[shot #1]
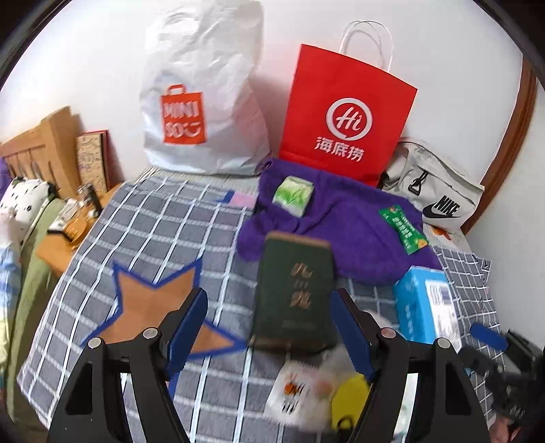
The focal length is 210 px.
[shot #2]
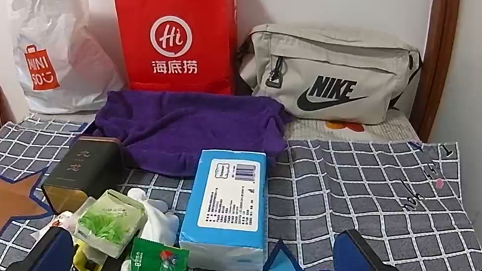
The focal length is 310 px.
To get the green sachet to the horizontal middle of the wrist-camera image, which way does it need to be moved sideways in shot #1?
left

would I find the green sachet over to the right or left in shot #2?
left

